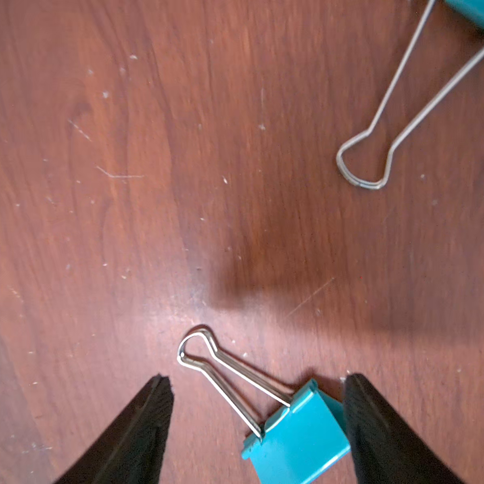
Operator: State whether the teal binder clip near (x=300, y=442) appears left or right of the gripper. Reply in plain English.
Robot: My answer: right.
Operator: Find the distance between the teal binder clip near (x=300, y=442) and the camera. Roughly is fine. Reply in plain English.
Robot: Somewhere near 119 millimeters.
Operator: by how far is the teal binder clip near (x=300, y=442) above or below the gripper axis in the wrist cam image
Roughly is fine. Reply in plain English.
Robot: About 40 millimeters down.
